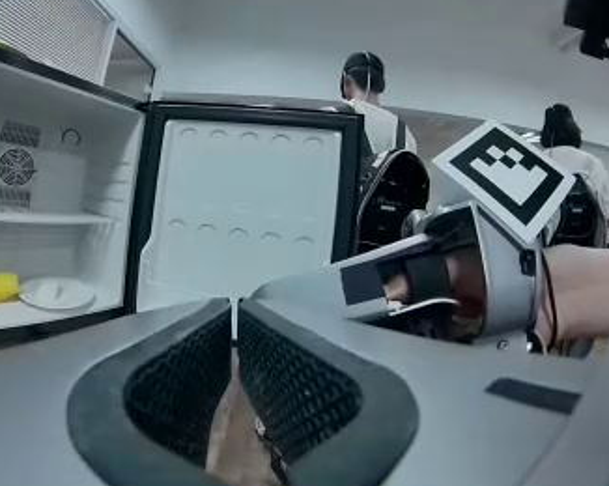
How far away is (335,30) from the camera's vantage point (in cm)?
237.5

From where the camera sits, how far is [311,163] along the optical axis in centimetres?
48.0

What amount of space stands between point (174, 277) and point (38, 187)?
0.370m

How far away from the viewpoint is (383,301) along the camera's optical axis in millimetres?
135

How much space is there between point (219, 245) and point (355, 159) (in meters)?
0.281

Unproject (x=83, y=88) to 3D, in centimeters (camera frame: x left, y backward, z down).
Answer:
(36.0, -32.0, -23.8)

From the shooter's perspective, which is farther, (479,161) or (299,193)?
(299,193)

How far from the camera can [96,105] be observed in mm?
376

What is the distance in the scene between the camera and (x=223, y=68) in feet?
7.911

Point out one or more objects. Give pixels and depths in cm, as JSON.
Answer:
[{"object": "plate", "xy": [56, 294], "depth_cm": 42.4}, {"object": "open fridge", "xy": [23, 165], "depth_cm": 38.4}]

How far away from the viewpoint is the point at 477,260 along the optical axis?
0.409 feet

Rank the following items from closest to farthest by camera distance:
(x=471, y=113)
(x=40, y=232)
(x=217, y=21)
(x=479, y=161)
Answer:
(x=479, y=161) → (x=40, y=232) → (x=217, y=21) → (x=471, y=113)

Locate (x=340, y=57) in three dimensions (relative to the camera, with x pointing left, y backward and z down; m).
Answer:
(-0.451, -2.443, -1.793)

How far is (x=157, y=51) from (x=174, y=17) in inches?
21.59

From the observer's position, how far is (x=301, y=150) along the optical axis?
0.477 meters

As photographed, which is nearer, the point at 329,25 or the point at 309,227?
the point at 309,227

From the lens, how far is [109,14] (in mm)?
1301

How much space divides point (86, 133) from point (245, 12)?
2.805 m
